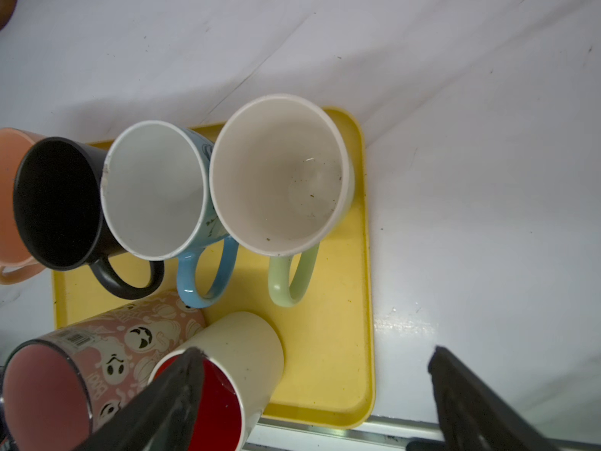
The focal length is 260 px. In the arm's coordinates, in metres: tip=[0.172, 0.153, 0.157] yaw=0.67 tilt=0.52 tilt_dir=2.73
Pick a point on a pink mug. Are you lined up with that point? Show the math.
Pink mug: pixel (12, 256)
Spot straight below the gripper: (352, 273)
Error right in the image ≈ -0.307 m
Error up in the image ≈ 0.014 m
Image right, in the arm's axes = (cos(yaw), sin(yaw)) = (cos(0.67), sin(0.67)) = (0.784, 0.621)
Image up, in the arm's axes = (-sin(yaw), cos(yaw)) = (-0.621, 0.784)
Move = error right * image right + error up * image up = -0.307 * (0.784, 0.621) + 0.014 * (-0.621, 0.784) = (-0.249, -0.180) m
Goal = tip + move = (0.172, 0.153) + (-0.249, -0.180) = (-0.077, -0.027) m
Length of the move = sqrt((-0.249)^2 + (-0.180)^2) = 0.307 m
Lined up (within 0.02 m)? 0.307 >= 0.02, so no
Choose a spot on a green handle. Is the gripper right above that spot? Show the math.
Green handle: pixel (286, 296)
Spot straight below the gripper: (352, 273)
Error right in the image ≈ -0.030 m
Error up in the image ≈ 0.004 m
Image right, in the arm's axes = (cos(yaw), sin(yaw)) = (cos(0.67), sin(0.67)) = (0.784, 0.621)
Image up, in the arm's axes = (-sin(yaw), cos(yaw)) = (-0.621, 0.784)
Move = error right * image right + error up * image up = -0.030 * (0.784, 0.621) + 0.004 * (-0.621, 0.784) = (-0.026, -0.015) m
Goal = tip + move = (0.172, 0.153) + (-0.026, -0.015) = (0.146, 0.138) m
Length of the move = sqrt((-0.026)^2 + (-0.015)^2) = 0.030 m
Lined up (within 0.02 m)? 0.030 >= 0.02, so no
